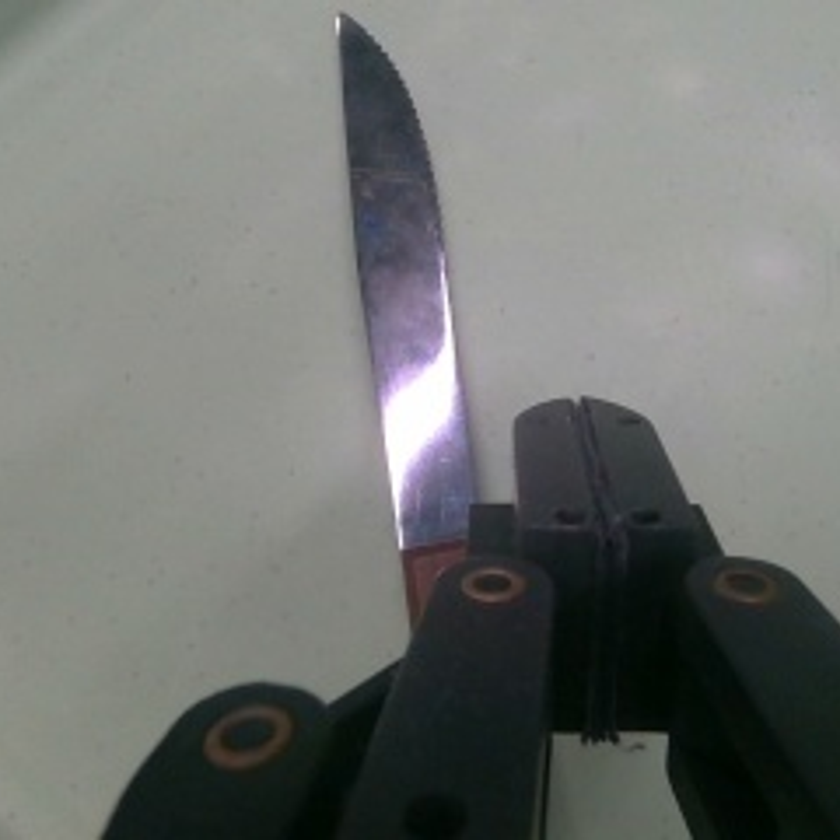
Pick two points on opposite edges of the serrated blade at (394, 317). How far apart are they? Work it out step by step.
Real span ≈ 1.5 cm
Edge pixels: (364, 322), (451, 310)
Span in pixels = √((451 − 364)² + (322 − 310)²) = 88 px
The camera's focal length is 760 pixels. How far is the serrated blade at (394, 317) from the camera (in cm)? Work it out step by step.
Depth = focal length × real span ÷ span in pixels = 760 × 1.5 ÷ 88 = 13.0 cm
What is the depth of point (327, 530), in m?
0.120
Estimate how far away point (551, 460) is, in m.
0.087
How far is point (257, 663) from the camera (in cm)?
11.4
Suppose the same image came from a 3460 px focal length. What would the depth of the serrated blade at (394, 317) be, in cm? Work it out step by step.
Depth = focal length × real span ÷ span in pixels = 3460 × 1.5 ÷ 88 = 59.0 cm
